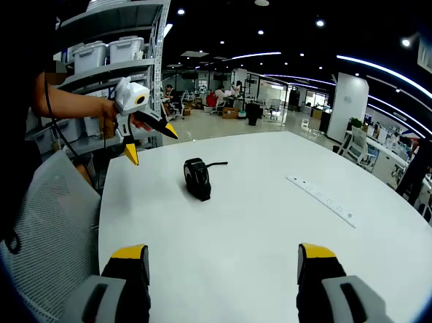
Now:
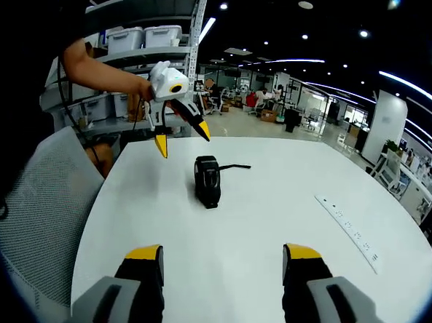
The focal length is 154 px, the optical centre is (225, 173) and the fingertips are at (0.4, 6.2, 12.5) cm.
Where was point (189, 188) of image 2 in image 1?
[182, 189]
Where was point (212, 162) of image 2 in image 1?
[200, 163]
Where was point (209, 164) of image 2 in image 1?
[198, 165]
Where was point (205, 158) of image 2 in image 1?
[193, 160]
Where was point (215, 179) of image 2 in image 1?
[205, 175]
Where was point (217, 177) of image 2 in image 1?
[206, 173]
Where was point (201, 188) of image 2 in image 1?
[194, 186]
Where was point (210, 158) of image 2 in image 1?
[197, 160]
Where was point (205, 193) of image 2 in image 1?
[198, 188]
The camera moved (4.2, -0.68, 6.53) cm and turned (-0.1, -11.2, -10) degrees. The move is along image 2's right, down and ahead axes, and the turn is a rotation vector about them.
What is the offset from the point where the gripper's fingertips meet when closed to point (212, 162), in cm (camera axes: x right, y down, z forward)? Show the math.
In image 1: (200, 163)
Lens distortion: small
With the camera's turn undone = (200, 163) rotated by (0.1, 11.2, 10) degrees = (232, 161)
Parallax in x = 232 - 212 = 20 px
Pixels from centre = 232 - 225 = 7 px
Depth = (focal length * move right - pixels from centre * move ahead) / parallax = (154 * 4.2 - 7 * 6.53) / 20 = (646.8 - 45.71) / 20 = 601.09 / 20 = 30.1 cm
Right of the camera = (x - centre x) * depth / focal length = (212 - 225) * 30.1 / 154 = -2.5 cm
Down from the camera = (y - centre y) * depth / focal length = (162 - 173) * 30.1 / 154 = -2.2 cm
From the fingertips = (right, down, depth) - fingertips = (-2.5, -2.2, 30.1) - (0.4, 6.2, 12.5) = (-2.9, -8.4, 17.6) cm
Would the fingertips close on that exact spot? no
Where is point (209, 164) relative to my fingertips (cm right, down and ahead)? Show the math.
In image 1: (198, 165)
Lens distortion: small
With the camera's turn undone = (198, 165) rotated by (0.1, 11.2, 10) degrees = (230, 163)
Parallax in x = 230 - 209 = 21 px
Pixels from centre = 230 - 225 = 5 px
Depth = (focal length * move right - pixels from centre * move ahead) / parallax = (154 * 4.2 - 5 * 6.53) / 21 = (646.8 - 32.65) / 21 = 614.15 / 21 = 29.2 cm
Right of the camera = (x - centre x) * depth / focal length = (209 - 225) * 29.2 / 154 = -3.0 cm
Down from the camera = (y - centre y) * depth / focal length = (164 - 173) * 29.2 / 154 = -1.7 cm
From the fingertips = (right, down, depth) - fingertips = (-3.0, -1.7, 29.2) - (0.4, 6.2, 12.5) = (-3.4, -7.9, 16.7) cm
Would the fingertips close on that exact spot? no
